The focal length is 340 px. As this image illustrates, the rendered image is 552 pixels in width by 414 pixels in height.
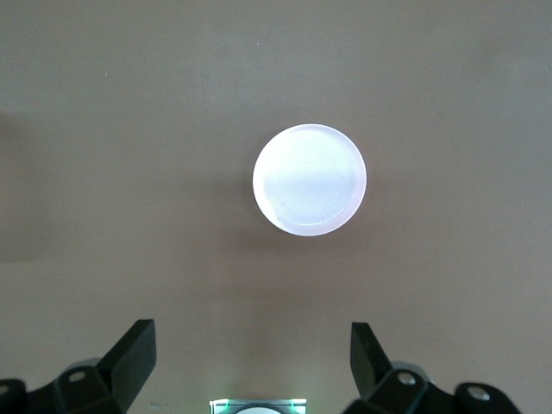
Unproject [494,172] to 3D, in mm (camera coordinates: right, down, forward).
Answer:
(366, -61, 559)

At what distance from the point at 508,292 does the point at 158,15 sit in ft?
2.51

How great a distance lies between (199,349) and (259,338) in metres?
0.12

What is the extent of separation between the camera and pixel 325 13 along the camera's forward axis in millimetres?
497

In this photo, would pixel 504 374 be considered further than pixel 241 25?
Yes

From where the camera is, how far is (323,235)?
23.04 inches

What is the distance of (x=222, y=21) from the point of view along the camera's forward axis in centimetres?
49.9

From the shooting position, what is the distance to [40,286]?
0.61m

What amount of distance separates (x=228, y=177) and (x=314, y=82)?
20.4 centimetres

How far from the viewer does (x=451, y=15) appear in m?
0.50

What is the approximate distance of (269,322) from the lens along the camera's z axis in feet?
2.06

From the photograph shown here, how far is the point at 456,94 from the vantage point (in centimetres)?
52.7

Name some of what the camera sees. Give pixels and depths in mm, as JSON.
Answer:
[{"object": "pink plate", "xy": [309, 180], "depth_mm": 557}]

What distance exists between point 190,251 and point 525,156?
1.948 ft

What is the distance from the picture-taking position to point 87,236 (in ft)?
1.91

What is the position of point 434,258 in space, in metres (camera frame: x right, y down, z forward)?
(0.281, 0.090, 0.598)

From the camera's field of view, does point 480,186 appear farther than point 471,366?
No
